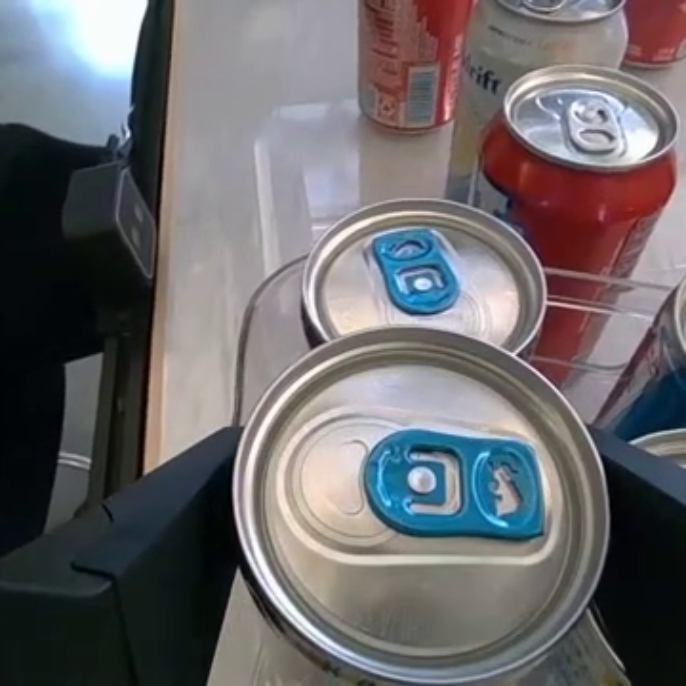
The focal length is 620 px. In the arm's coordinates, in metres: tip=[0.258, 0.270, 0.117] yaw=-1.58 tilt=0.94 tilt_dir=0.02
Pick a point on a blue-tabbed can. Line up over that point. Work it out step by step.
Blue-tabbed can: at (420, 484)
Where the gripper would land: (413, 448)
Offset right in the image ≈ -0.001 m
Offset up in the image ≈ -0.014 m
Image right, in the arm's axes = (cos(yaw), sin(yaw)) = (cos(-1.58), sin(-1.58)) = (-0.009, -1.000)
Image up, in the arm's axes = (-sin(yaw), cos(yaw)) = (1.000, -0.009)
Move = offset right * image right + offset up * image up = -0.001 * (-0.009, -1.000) + (-0.014) * (1.000, -0.009) = (-0.014, 0.001) m
New position = tip + move = (0.258, 0.270) + (-0.014, 0.001) = (0.244, 0.271) m
Distance to move = sqrt((-0.014)^2 + 0.001^2) = 0.014 m
Lined up before the move (within 0.02 m)? 0.014 < 0.02, so yes
